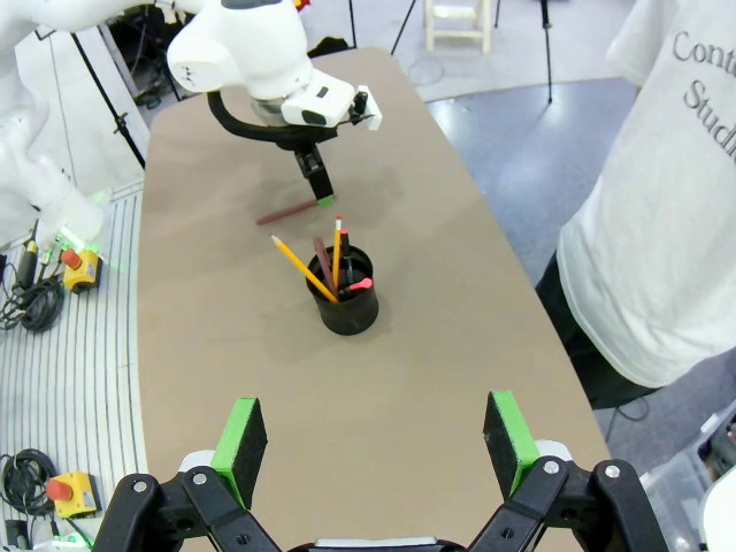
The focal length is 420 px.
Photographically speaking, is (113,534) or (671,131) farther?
(671,131)

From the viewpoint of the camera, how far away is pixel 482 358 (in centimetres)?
53.2

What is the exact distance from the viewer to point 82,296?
32.03 inches

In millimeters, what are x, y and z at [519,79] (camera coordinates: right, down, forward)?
(962, -1321, 2313)

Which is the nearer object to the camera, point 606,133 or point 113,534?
point 113,534

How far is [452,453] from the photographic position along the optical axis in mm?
477

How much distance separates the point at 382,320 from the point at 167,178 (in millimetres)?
540

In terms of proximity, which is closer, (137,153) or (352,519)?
(352,519)

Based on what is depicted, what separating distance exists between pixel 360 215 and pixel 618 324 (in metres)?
0.442

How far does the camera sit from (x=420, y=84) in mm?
2336

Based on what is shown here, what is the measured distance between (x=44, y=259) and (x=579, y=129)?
250.3 centimetres

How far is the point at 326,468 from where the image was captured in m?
0.482

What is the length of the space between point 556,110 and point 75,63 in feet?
8.086

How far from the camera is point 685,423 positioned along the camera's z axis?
121.4 cm

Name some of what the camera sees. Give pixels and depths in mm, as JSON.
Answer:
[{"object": "yellow pencil", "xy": [303, 269], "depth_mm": 483}, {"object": "holder", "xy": [346, 308], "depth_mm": 499}, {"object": "loose pen", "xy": [289, 212], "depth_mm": 681}]

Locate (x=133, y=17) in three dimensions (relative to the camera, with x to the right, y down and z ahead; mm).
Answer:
(-1994, -2301, 2623)

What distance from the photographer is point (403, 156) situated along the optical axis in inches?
28.43

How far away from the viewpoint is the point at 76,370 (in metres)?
0.723
